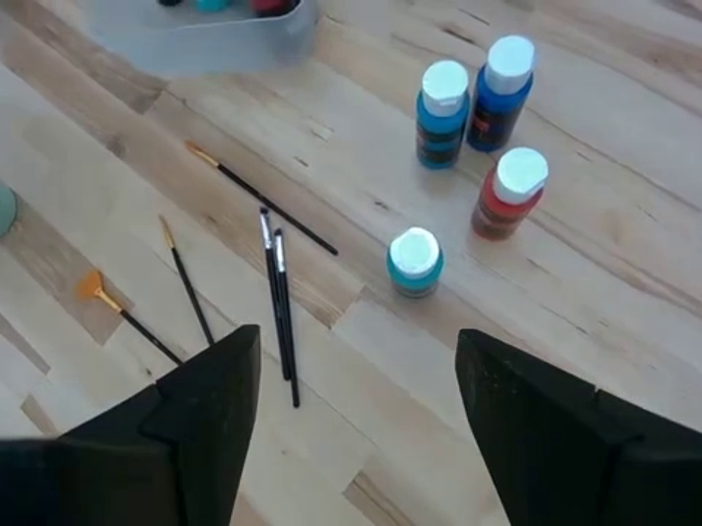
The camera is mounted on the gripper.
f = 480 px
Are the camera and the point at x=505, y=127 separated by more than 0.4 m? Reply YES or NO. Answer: NO.
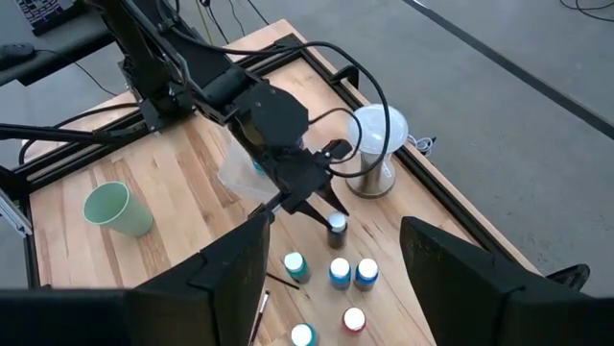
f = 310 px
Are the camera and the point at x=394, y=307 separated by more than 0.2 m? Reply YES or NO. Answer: YES.
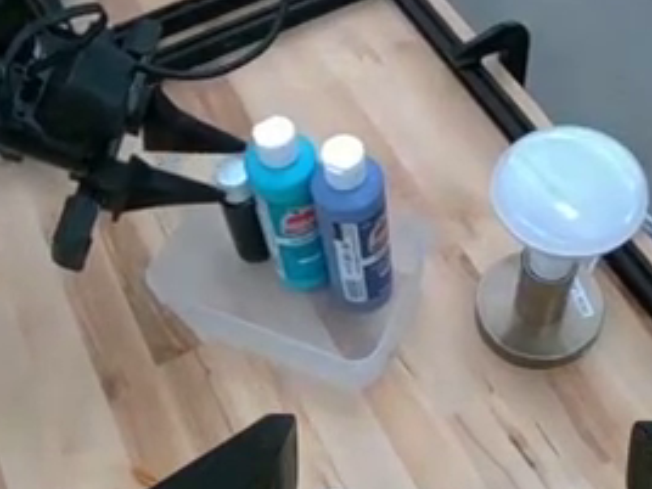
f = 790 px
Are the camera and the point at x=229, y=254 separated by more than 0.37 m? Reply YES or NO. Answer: YES.
